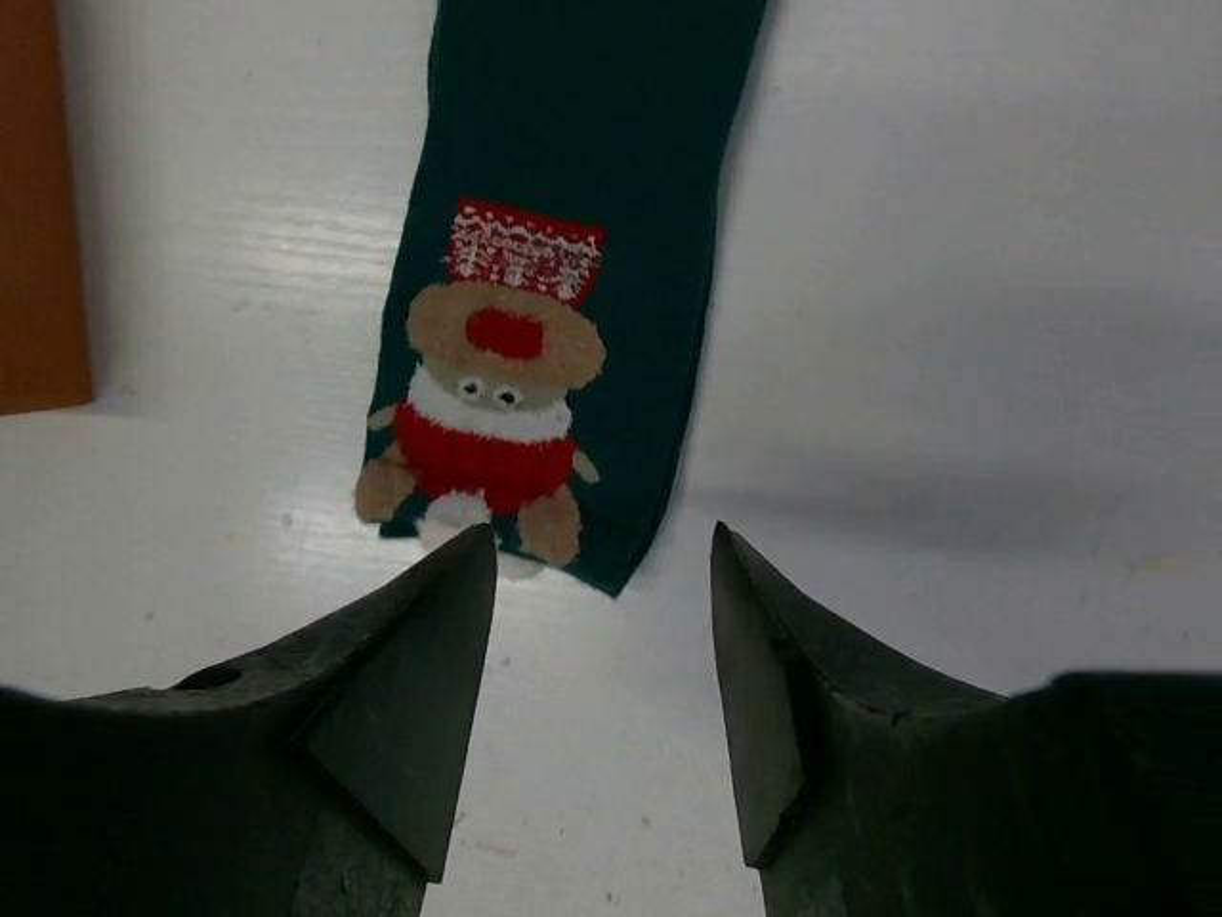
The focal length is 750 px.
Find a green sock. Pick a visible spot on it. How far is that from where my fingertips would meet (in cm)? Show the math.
Where the fingertips would meet: pixel (599, 548), depth ≈ 14.9 cm
Green sock: pixel (556, 287), depth ≈ 19.9 cm
Forward = object depth - fingertip depth = 19.9 - 14.9 = 5.0 cm
Right of the fingertips ≈ -1.3 cm
Down from the fingertips ≈ -6.3 cm
Total distance = sqrt(forward^2 + right^2 + down^2) = sqrt(5.0^2 + (-1.3)^2 + (-6.3)^2) = 8.1 cm
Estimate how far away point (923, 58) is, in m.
0.185
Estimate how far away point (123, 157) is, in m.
0.221
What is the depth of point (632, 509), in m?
0.205
